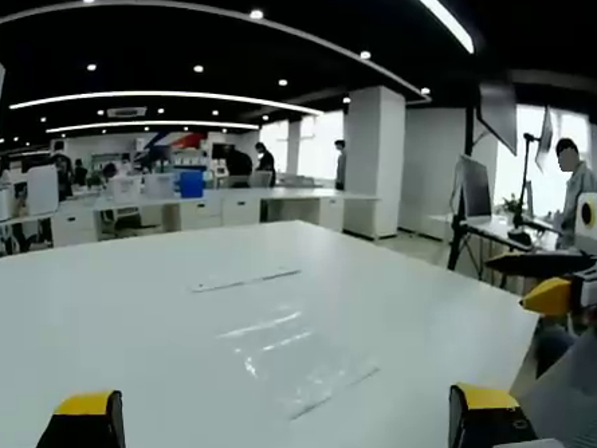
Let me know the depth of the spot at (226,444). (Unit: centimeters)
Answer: Estimated at 21.9 cm.
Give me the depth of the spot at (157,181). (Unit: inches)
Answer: Depth: 94.4 in.
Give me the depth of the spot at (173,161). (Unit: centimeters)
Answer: Its depth is about 577.2 cm.
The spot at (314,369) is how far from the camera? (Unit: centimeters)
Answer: The depth is 36.0 cm.
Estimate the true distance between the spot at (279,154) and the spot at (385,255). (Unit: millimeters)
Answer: ~6105 mm
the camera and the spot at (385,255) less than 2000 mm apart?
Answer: yes
